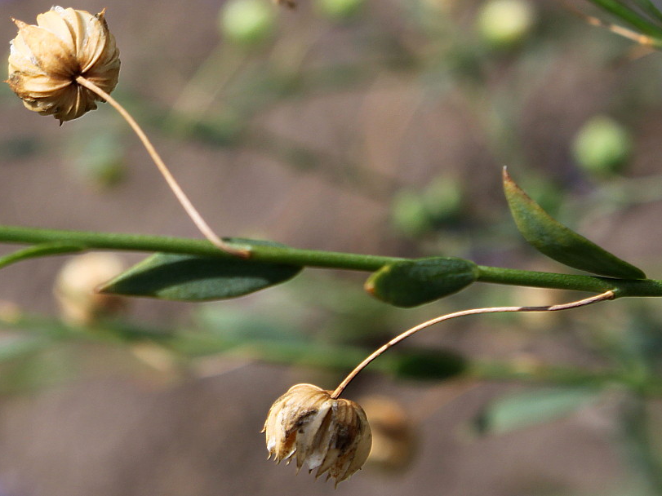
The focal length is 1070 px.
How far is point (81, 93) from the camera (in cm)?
6.2
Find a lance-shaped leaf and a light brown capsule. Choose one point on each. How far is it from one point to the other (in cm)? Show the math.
Lance-shaped leaf: pixel (199, 277), depth: about 6.4 cm
Light brown capsule: pixel (63, 62), depth: about 6.1 cm
Difference in the image plane: about 1.4 cm
Depth difference = 6.4 - 6.1 = 0.3 cm
Straight-line distance = sqrt(difference in the image plane^2 + depth difference^2) = sqrt(1.4^2 + 0.3^2) = 1.4 cm
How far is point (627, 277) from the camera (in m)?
0.060
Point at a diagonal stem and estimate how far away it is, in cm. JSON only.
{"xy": [459, 315], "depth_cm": 5.9}
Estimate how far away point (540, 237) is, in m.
0.060
